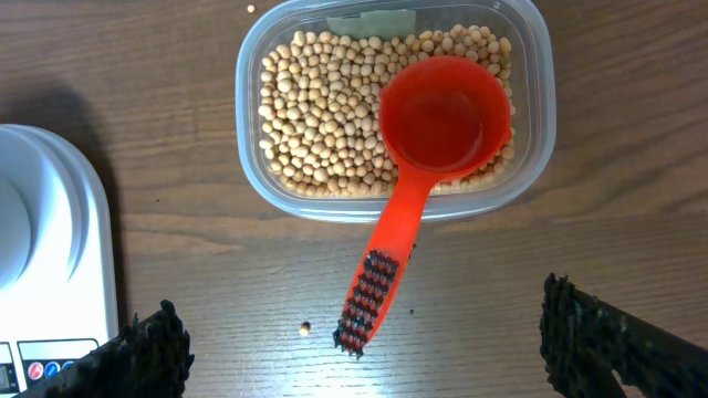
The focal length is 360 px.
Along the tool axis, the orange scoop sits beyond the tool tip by 12.1 cm.
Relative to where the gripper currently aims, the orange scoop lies 4.9 cm to the right and 3.3 cm up.
